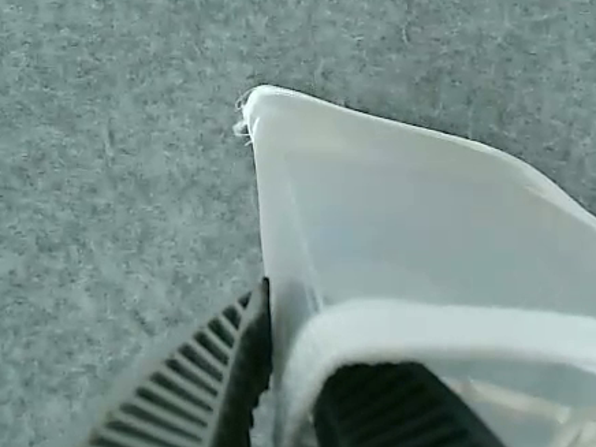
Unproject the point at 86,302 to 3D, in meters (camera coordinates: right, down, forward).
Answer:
(-0.087, 0.033, 0.263)

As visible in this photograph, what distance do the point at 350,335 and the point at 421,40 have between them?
22.1cm

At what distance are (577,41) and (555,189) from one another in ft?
0.245

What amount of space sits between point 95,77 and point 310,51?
0.097 m

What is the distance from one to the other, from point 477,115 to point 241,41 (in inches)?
4.50

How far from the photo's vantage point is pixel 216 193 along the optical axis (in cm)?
27.4

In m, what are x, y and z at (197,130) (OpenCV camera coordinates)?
(-0.045, -0.041, 0.279)

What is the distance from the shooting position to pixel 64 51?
28.6 centimetres

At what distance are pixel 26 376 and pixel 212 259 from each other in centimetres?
8.7

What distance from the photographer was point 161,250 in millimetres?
268

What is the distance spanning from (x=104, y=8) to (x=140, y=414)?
24.5 centimetres

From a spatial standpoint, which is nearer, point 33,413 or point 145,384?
point 145,384

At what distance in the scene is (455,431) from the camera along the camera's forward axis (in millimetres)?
84

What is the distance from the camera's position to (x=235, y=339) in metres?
0.108

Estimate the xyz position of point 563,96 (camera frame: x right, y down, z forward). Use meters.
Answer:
(0.125, -0.060, 0.284)

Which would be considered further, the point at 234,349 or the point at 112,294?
the point at 112,294

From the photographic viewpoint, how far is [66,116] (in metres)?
0.279

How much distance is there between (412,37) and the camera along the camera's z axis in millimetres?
290

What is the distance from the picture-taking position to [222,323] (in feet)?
0.365

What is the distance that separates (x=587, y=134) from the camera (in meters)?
0.281

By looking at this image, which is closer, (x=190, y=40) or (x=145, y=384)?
(x=145, y=384)
